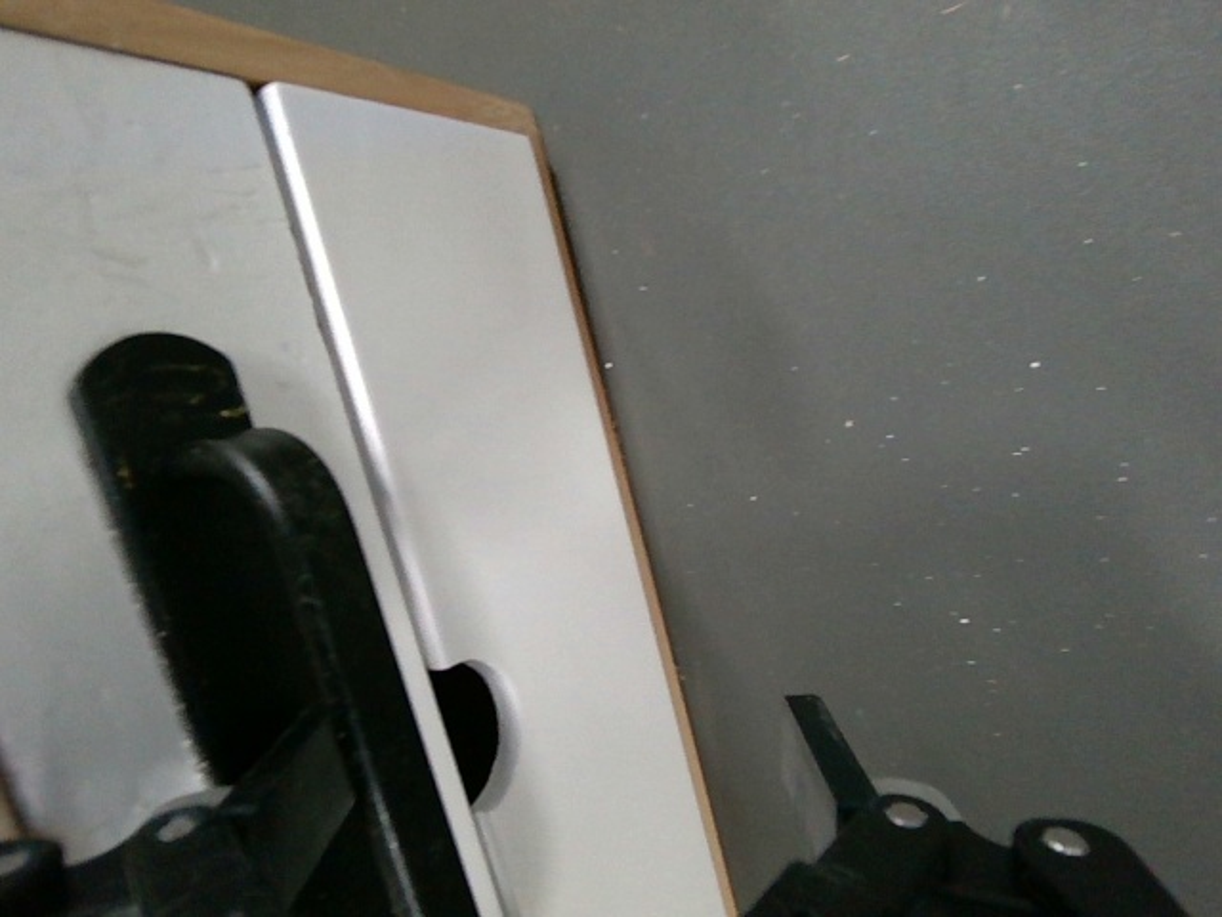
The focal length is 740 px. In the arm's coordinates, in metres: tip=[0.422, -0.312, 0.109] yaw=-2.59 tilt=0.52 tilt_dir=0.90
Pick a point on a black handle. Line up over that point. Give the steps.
Black handle: at (212, 554)
Going straight down, the gripper lands at: (746, 560)
Error right in the image ~ -0.045 m
Error up in the image ~ 0.055 m
Image right, in the arm's axes = (cos(yaw), sin(yaw)) = (cos(-2.59), sin(-2.59)) = (-0.852, -0.524)
Image up, in the arm's axes = (-sin(yaw), cos(yaw)) = (0.524, -0.852)
Move = error right * image right + error up * image up = -0.045 * (-0.852, -0.524) + 0.055 * (0.524, -0.852) = (0.067, -0.023) m
Target = tip + move = (0.422, -0.312) + (0.067, -0.023) = (0.489, -0.335) m
Length of the move = sqrt(0.067**2 + (-0.023)**2) = 0.071 m
Already lined up (within 0.02 m)? 0.071 >= 0.02, so no
